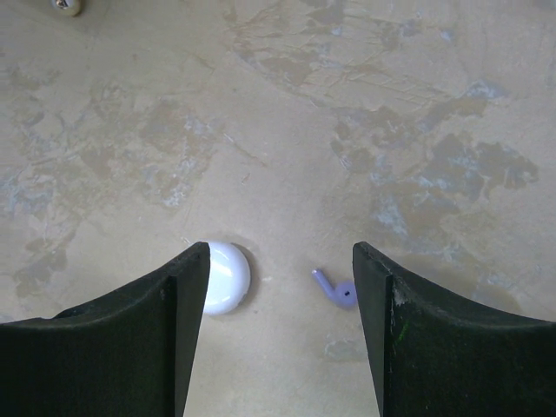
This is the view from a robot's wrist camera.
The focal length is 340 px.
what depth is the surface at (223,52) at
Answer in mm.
276 mm
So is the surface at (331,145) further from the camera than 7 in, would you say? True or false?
True
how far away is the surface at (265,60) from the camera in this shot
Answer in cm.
26.5 cm
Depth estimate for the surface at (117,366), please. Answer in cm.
6.8 cm
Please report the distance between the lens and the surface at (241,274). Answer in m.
0.221 m
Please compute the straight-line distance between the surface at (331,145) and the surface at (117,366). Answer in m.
0.200 m
